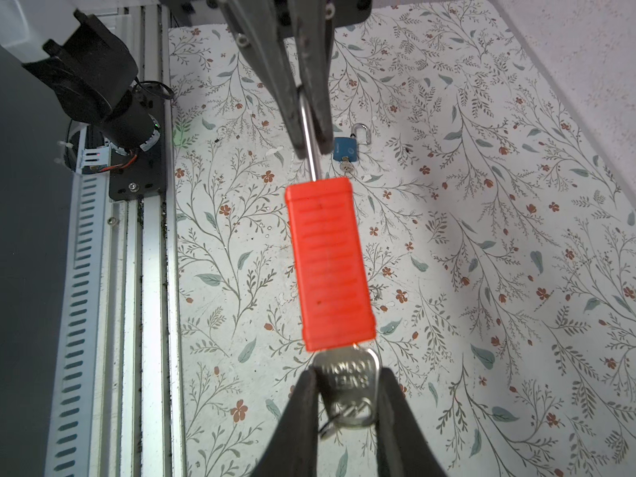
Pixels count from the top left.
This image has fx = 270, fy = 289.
To point right at the red padlock located at (328, 264), I need to shift 0.2 inches left and 1.8 inches up.
To point right at the blue padlock located at (345, 149), I need to shift 0.0 inches right and 0.2 inches up.
To point right at the steel shackle located at (308, 136), I need to shift 0.5 inches left and 2.9 inches up.
In the gripper's forward direction, the gap from the tips to the blue padlock located at (345, 149) measures 14.4 inches.
Distance from the fingertips to the silver key located at (347, 384): 0.3 inches.
